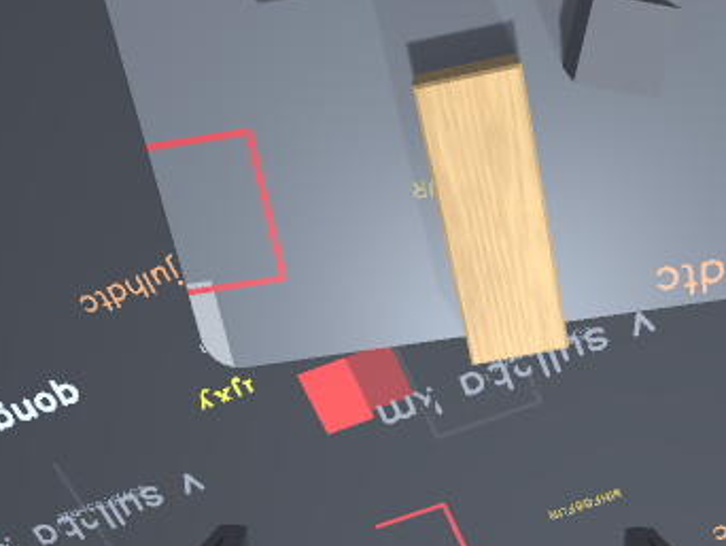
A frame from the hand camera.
Input: Which one is closer to the lens, the spot at pixel (325, 391) or the spot at pixel (572, 71), in this image?
Output: the spot at pixel (572, 71)
Input: How far from the spot at pixel (572, 71) is the spot at pixel (92, 109) (centimetres)?
Output: 19.2 cm
Input: Compare the depth of the block @ (491, 207) and the spot at pixel (321, 485); which is closer to the camera?
Output: the block @ (491, 207)
Input: At what distance from the camera does the spot at pixel (298, 120) appear (centimetres)?
Output: 39.3 cm
Input: Estimate depth: the spot at pixel (92, 109). Answer in centimetres.
Output: 39.9 cm
